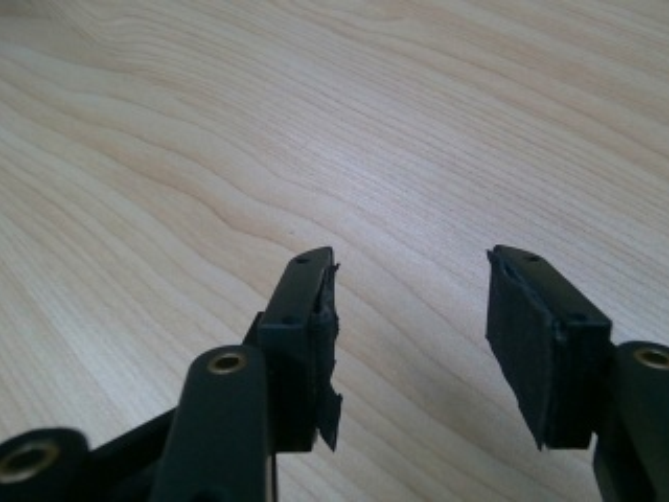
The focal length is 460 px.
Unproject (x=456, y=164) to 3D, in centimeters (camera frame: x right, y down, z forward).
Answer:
(4.7, -3.3, 17.1)

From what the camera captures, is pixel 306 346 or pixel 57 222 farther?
pixel 57 222

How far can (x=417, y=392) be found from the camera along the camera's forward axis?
13.7cm

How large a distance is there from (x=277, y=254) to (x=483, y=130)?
94 mm

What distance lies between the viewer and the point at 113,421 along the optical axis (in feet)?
0.503

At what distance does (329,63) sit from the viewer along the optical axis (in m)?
0.209

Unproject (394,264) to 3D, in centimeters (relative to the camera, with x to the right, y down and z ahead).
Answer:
(2.1, 0.5, 15.8)

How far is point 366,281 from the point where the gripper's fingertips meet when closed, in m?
0.046

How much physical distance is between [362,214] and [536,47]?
0.109 meters

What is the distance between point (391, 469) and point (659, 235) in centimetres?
11.5

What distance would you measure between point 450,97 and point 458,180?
42 millimetres

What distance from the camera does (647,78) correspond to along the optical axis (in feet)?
0.560

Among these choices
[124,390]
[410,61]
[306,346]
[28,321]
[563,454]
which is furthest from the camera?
[410,61]

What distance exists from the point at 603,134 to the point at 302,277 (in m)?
0.140

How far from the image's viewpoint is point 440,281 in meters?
0.151

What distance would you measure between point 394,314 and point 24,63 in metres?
0.243

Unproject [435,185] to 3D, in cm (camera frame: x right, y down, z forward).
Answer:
(3.8, -2.5, 16.8)

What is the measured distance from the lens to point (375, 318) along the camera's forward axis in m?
0.150

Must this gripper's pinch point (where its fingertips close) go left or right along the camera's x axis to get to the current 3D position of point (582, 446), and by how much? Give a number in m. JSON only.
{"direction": "right", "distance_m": 0.021}

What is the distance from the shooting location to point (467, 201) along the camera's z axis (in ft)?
0.533

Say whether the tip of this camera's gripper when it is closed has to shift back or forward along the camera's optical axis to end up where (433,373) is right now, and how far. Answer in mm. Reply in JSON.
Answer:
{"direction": "forward", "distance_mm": 27}

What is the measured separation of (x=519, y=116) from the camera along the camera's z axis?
17.5cm

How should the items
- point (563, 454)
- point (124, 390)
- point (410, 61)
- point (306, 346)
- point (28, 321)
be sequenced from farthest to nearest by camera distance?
point (410, 61) → point (28, 321) → point (124, 390) → point (563, 454) → point (306, 346)

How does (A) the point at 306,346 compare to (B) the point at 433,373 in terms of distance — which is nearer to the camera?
(A) the point at 306,346

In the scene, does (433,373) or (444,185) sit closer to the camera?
(433,373)

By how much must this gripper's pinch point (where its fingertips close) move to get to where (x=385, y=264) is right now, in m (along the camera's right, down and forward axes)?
(0.000, -0.002, 0.047)

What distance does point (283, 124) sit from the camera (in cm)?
19.7
